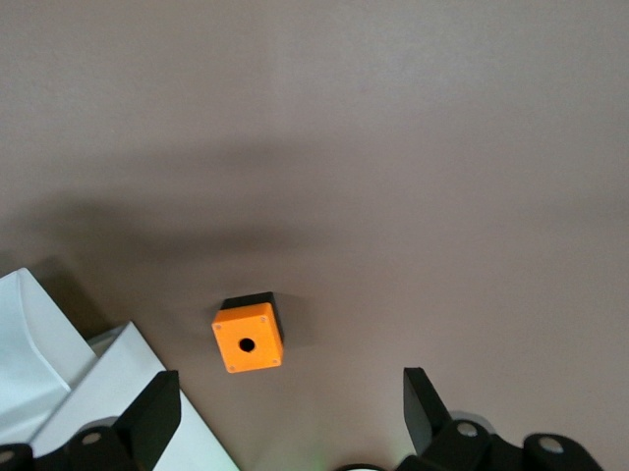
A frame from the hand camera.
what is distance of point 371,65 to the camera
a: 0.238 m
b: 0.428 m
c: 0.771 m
b
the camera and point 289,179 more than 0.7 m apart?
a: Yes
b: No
b
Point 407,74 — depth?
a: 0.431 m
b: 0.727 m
a
